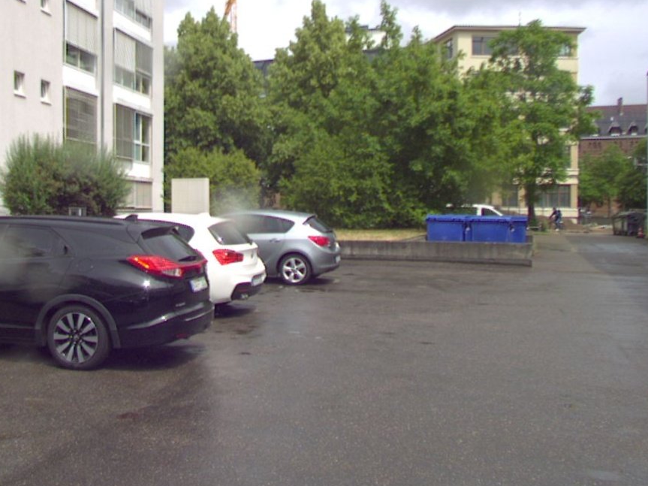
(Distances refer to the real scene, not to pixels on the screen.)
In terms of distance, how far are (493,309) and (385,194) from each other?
55.0ft

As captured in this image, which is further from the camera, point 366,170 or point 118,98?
point 118,98

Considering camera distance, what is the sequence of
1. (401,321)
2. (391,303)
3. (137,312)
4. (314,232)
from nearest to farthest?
(137,312)
(401,321)
(391,303)
(314,232)

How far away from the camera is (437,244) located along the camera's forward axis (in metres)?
20.0

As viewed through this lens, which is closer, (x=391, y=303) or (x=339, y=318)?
(x=339, y=318)

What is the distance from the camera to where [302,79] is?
150 feet

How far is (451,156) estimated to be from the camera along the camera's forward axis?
2903 cm

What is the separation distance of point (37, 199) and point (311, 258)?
21.8 ft

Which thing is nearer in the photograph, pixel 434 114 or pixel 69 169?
pixel 69 169

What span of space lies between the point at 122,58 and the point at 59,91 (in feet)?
19.4

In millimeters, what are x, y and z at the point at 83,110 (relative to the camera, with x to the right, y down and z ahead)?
(-9046, -4867, 27174)

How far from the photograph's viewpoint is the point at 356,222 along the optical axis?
1122 inches

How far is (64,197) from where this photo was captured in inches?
672

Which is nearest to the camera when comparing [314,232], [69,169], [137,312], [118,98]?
[137,312]

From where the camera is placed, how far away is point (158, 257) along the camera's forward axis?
6.94m

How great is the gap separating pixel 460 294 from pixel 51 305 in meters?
9.02

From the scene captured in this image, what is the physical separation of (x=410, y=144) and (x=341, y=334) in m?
20.2

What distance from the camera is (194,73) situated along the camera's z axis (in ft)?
144

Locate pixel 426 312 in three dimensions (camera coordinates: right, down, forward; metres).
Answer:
(1.48, 1.00, 11.78)

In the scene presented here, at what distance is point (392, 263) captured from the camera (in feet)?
66.2

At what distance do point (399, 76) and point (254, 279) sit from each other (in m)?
19.2

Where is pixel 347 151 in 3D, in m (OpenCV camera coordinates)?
(0.84, -3.41, 29.17)

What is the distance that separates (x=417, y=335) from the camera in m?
9.25
